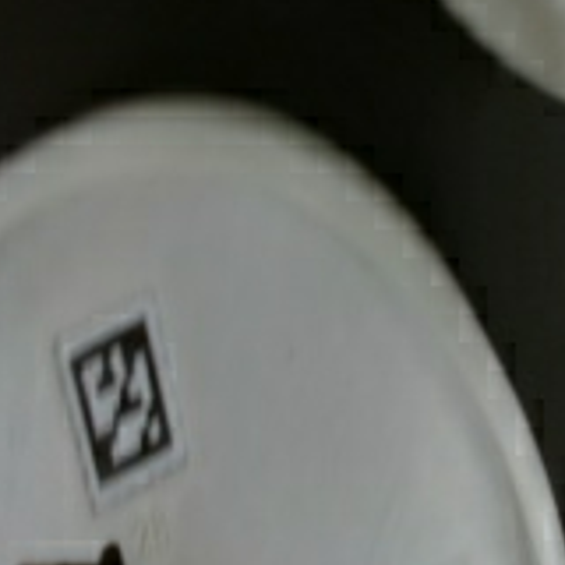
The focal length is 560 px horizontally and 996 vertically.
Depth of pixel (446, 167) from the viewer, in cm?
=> 13.2 cm
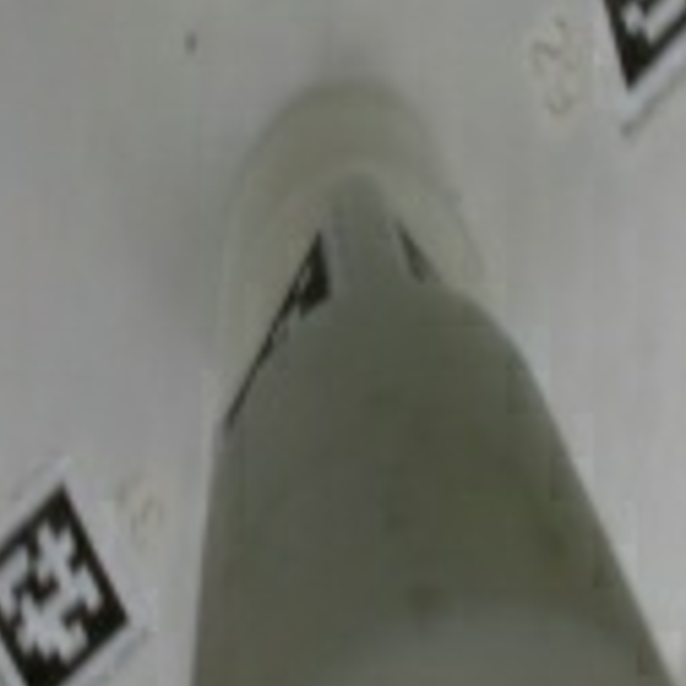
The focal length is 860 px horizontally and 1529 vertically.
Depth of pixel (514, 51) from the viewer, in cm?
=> 14.5 cm
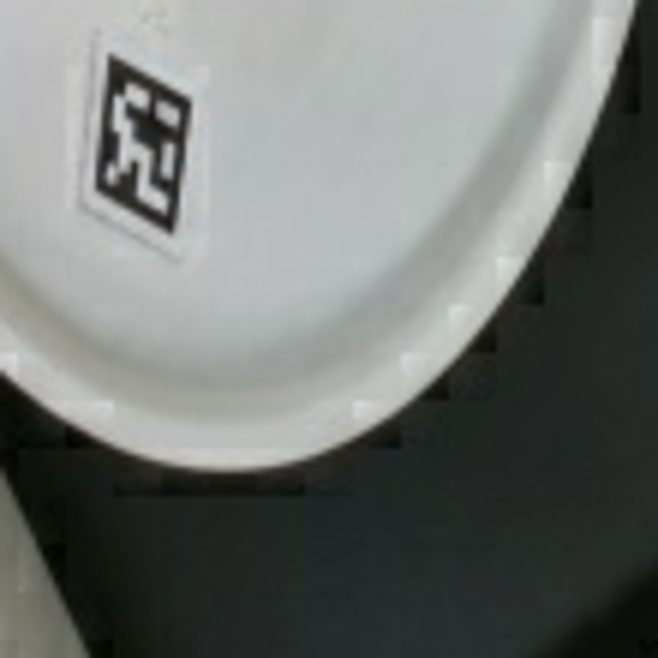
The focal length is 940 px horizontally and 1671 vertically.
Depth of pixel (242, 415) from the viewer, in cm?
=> 22.9 cm
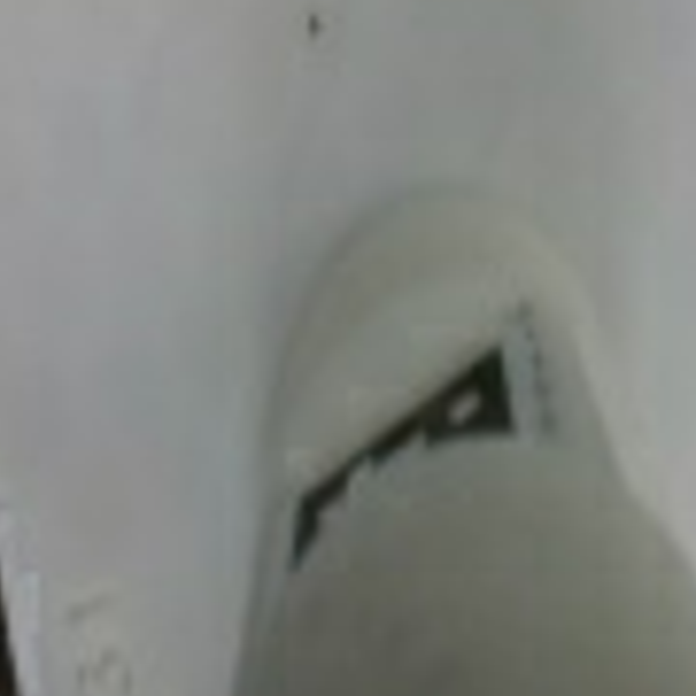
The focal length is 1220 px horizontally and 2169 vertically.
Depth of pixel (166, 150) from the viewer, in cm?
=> 13.9 cm
